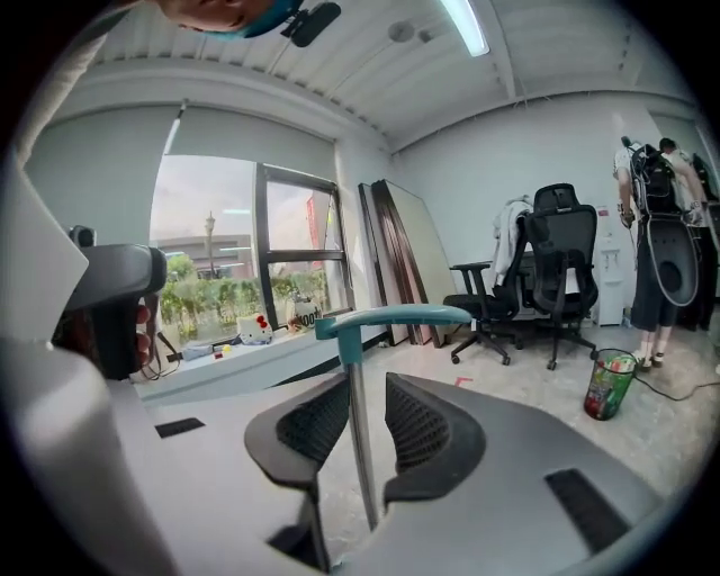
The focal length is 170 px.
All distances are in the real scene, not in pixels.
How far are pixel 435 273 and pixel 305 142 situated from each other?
2.173 m

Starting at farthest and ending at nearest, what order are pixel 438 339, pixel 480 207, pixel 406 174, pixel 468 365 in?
pixel 406 174 → pixel 480 207 → pixel 438 339 → pixel 468 365

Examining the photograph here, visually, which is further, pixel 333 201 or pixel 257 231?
pixel 333 201

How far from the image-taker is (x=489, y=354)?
1.141m

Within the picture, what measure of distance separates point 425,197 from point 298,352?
2542 millimetres

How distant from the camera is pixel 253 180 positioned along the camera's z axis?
1.278m

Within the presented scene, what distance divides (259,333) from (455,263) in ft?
7.734

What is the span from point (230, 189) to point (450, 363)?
2.390 m

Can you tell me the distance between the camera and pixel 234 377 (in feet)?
2.910

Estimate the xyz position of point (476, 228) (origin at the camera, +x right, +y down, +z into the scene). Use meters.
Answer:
(1.448, -0.757, 1.869)

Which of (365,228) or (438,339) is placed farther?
(365,228)

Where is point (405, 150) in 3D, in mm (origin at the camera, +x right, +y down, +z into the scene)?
(700, -2267, 2295)

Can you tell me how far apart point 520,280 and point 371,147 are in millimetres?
2526

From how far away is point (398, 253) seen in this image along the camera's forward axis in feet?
5.469

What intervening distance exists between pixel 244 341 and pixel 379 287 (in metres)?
1.308

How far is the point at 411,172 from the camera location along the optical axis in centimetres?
232.0

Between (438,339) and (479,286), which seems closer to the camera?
(479,286)

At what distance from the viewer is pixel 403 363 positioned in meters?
1.339

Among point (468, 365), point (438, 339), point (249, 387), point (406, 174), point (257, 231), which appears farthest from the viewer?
point (406, 174)

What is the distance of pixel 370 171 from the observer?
200.0cm

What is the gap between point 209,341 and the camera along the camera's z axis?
1.038 m

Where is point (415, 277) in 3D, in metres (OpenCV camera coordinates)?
(0.500, -0.103, 1.566)

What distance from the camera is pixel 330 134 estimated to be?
175.5cm
